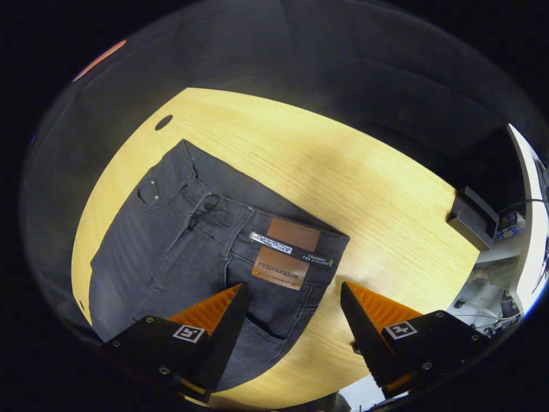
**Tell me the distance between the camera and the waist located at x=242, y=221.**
I'd estimate 0.198m.

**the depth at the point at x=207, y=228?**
0.203m from the camera.

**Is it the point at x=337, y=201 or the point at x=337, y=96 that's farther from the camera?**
The farther one is the point at x=337, y=96.

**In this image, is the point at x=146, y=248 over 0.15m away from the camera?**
yes

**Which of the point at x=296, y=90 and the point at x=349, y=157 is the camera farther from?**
It's the point at x=296, y=90.

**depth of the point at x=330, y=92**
Around 0.574m.

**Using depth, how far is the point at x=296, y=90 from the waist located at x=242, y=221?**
It comes to 0.653m.

